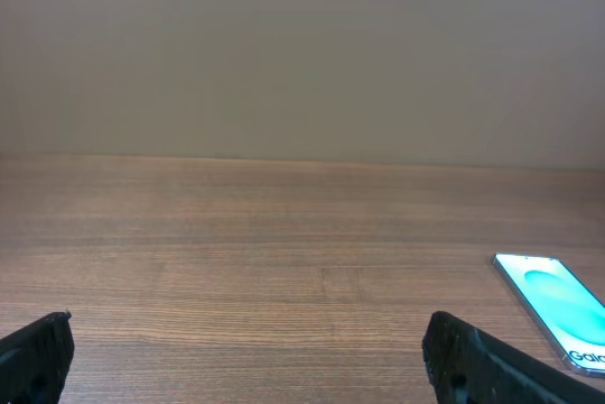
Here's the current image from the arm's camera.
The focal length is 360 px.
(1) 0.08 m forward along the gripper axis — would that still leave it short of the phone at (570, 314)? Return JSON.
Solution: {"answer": true}
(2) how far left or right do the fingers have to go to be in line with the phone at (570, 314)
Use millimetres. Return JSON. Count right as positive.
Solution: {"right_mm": 293}
